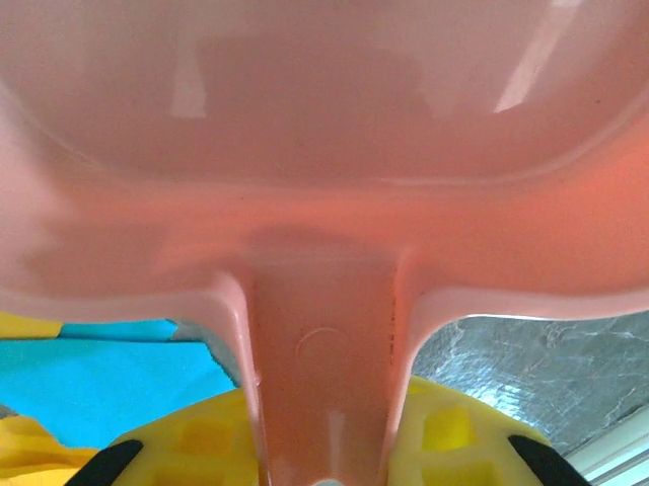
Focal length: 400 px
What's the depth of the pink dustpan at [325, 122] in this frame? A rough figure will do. 8 cm
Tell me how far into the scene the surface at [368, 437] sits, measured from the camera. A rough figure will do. 7 cm
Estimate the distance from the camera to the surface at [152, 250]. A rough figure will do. 6 cm
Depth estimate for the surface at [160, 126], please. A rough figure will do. 8 cm
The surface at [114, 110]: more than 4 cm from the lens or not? yes
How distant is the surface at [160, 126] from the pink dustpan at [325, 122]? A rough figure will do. 3 cm
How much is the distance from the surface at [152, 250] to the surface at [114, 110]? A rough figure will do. 3 cm
